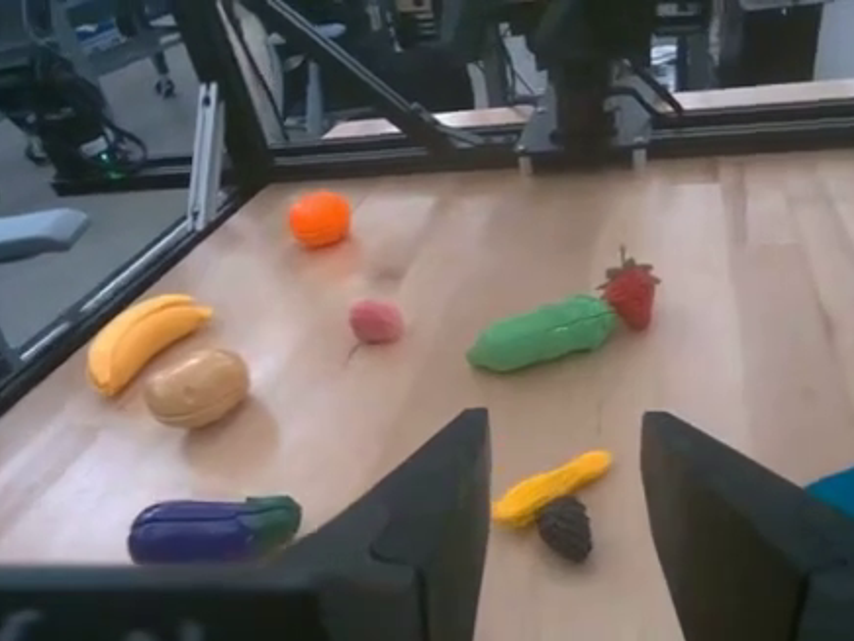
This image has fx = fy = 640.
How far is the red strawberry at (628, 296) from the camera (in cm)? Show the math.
Real size ≈ 3.5 cm
Edge pixels: (619, 314), (647, 265)
Apparent size = √((647 − 619)² + (314 − 265)²) = 56 px
Depth = focal length × real size / apparent size = 640 × 3.5 / 56 = 40.0 cm
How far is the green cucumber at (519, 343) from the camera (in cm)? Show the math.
Real size ≈ 9.1 cm
Edge pixels: (468, 361), (613, 312)
Apparent size = √((613 − 468)² + (361 − 312)²) = 153 px
Depth = focal length × real size / apparent size = 640 × 9.1 / 153 = 38.1 cm
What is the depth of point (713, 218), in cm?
49.8
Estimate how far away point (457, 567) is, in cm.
8.1
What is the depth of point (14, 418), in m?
0.424
